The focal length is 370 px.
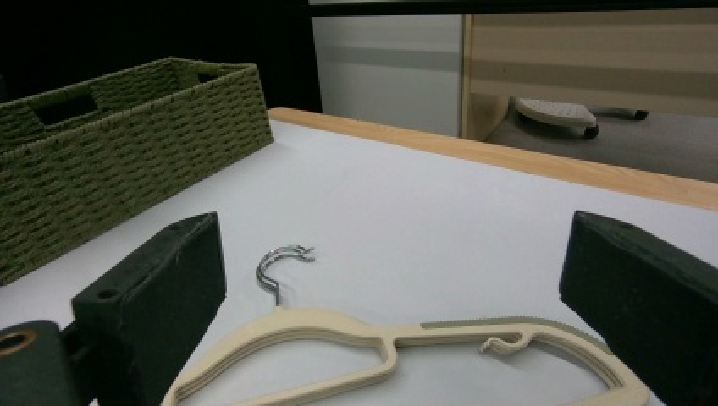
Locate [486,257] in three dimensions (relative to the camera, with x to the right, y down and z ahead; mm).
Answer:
(114, 49, 326)

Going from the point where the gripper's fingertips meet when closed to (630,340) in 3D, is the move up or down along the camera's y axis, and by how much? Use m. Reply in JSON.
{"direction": "down", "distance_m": 0.021}

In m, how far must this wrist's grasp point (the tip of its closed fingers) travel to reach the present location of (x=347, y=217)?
0.290

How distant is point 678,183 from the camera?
0.408 m

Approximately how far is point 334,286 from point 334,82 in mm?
1641

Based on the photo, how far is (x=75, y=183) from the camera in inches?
15.49

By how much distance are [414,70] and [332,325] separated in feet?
4.779

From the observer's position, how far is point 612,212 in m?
0.357

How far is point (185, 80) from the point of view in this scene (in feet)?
2.181

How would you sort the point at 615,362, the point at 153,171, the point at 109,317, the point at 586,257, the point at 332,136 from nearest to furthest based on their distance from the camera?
the point at 109,317 → the point at 586,257 → the point at 615,362 → the point at 153,171 → the point at 332,136

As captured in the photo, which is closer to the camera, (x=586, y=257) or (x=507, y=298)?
(x=586, y=257)

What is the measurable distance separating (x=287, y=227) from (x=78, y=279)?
211 mm

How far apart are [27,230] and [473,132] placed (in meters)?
1.586

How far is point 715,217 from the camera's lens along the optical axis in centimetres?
33.5

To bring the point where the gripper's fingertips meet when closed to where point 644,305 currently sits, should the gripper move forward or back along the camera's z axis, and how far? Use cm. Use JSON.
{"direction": "back", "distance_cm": 4.2}

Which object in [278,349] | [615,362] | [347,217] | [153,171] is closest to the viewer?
[615,362]

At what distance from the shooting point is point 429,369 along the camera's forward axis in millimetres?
247

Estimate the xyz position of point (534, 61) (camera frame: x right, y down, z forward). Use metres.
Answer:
(0.627, -0.503, 1.306)

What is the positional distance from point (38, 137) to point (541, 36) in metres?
1.396

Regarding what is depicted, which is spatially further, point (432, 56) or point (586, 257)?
point (432, 56)

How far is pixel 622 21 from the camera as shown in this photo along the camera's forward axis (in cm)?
110.4

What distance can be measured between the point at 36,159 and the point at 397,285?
37.5 centimetres

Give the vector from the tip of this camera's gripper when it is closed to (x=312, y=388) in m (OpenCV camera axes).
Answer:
(-0.039, 0.116, 0.130)

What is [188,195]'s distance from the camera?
480mm

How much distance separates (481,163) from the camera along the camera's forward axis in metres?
0.464

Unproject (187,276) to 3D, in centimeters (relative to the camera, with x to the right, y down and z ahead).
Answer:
(-3.5, 1.5, 7.5)
